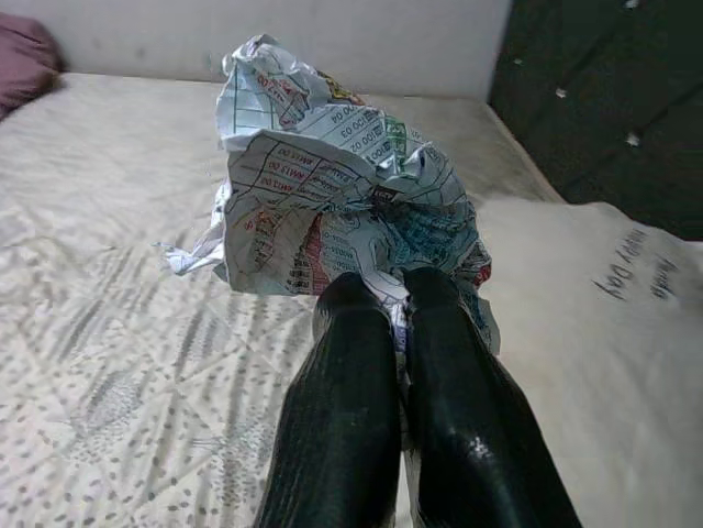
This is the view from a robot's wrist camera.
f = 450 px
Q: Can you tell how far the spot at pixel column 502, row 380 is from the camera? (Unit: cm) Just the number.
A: 6.5
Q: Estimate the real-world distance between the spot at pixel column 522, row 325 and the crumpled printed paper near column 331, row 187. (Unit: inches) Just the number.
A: 13.2
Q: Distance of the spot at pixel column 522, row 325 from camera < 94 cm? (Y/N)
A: Y
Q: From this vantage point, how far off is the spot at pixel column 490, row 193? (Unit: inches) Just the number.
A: 35.1
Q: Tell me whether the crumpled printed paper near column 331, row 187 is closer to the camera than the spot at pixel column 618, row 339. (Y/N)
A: Y
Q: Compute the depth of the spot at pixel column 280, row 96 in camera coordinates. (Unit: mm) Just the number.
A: 93
